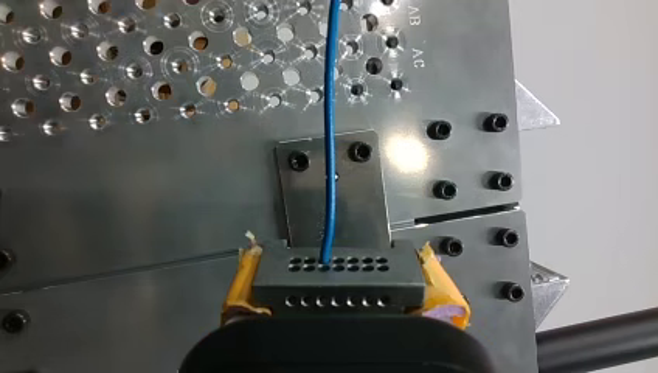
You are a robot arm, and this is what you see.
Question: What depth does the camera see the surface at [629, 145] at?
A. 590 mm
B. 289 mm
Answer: B

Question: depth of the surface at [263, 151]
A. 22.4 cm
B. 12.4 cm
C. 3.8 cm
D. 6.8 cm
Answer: A

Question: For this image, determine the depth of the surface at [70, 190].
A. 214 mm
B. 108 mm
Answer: A

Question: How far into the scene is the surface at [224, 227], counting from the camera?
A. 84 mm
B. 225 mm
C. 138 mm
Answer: B

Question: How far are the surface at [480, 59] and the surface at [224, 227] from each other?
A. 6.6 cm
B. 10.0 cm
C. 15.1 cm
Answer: C

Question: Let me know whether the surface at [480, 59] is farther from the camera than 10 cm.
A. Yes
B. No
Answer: A

